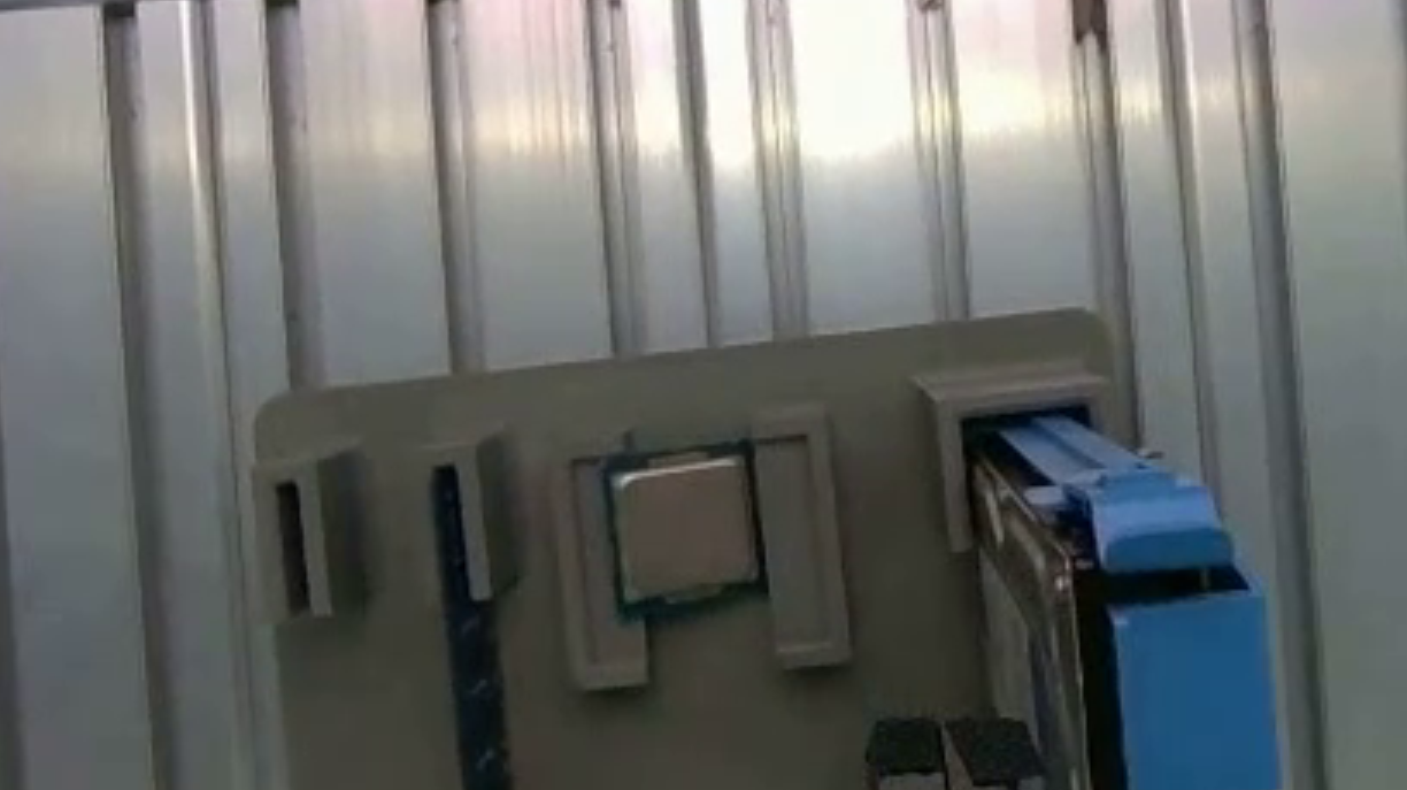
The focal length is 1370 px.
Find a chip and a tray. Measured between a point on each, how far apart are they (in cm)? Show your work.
Chip: at (681, 529), depth ≈ 31.7 cm
Tray: at (377, 446), depth ≈ 32.6 cm
Offset in the image plane ≈ 7.6 cm
Depth offset = 32.6 - 31.7 = 0.9 cm
Distance = sqrt(offset in the image plane^2 + depth offset^2) = sqrt(7.6^2 + 0.9^2) = 7.7 cm
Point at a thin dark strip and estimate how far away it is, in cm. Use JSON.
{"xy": [474, 688], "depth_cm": 30.8}
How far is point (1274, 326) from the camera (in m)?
0.343
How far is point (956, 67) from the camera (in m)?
0.341
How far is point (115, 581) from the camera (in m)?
0.334
